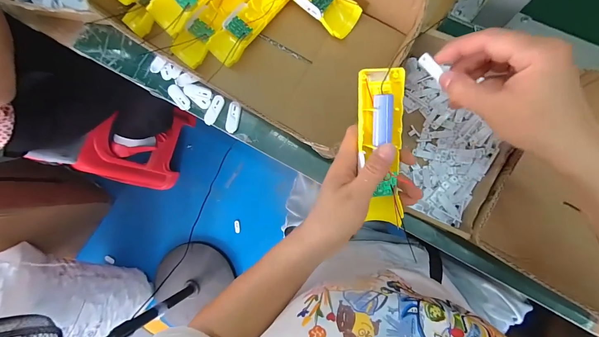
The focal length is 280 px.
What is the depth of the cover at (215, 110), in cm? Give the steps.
Edge pixels: (221, 96), (206, 124)
Actual size ≈ 5.3 cm
Size in pixels = √((221 − 206)² + (124 − 96)²) = 32 px
Distance = focal length × actual size ÷ size in pixels = 280 × 5.3 ÷ 32 = 46.4 cm
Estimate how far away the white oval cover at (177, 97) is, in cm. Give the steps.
Edge pixels: (169, 86), (188, 110)
Actual size ≈ 5.2 cm
Size in pixels = √((188 − 169)² + (110 − 86)²) = 31 px
Distance = focal length × actual size ÷ size in pixels = 280 × 5.2 ÷ 31 = 47.0 cm
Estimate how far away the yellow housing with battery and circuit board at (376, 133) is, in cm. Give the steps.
Edge pixels: (381, 67), (380, 220)
Actual size ≈ 15.8 cm
Size in pixels = √((381 − 380)² + (220 − 67)²) = 153 px
Distance = focal length × actual size ÷ size in pixels = 280 × 15.8 ÷ 153 = 28.9 cm
